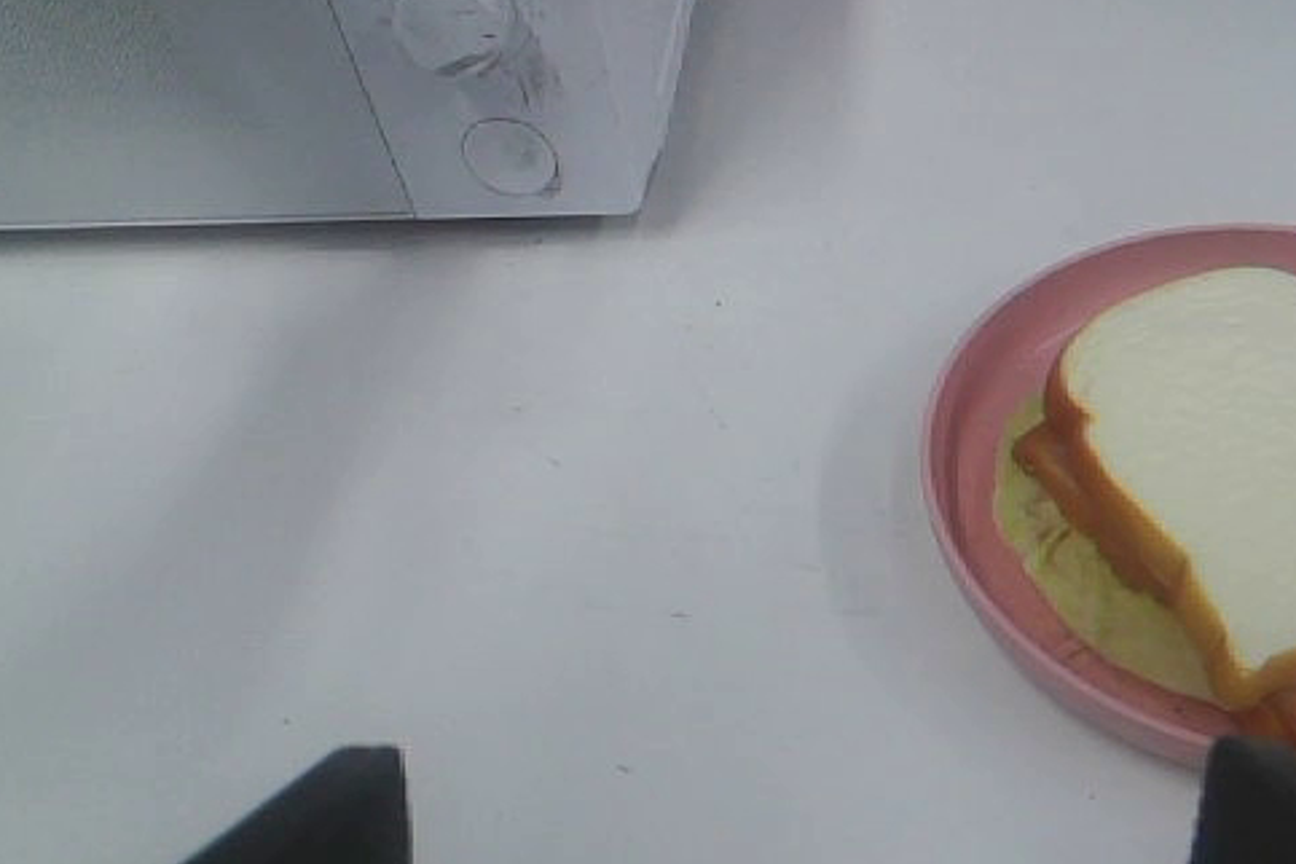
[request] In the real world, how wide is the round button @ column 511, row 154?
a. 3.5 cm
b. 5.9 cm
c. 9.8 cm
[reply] a. 3.5 cm
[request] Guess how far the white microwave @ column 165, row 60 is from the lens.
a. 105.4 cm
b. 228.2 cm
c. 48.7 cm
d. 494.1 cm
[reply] c. 48.7 cm
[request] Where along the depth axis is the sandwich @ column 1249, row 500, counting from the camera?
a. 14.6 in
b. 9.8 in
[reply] a. 14.6 in
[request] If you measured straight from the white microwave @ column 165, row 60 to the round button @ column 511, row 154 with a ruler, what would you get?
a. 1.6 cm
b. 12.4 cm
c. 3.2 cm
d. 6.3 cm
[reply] b. 12.4 cm
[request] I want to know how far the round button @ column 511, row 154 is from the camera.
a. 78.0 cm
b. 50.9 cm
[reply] b. 50.9 cm
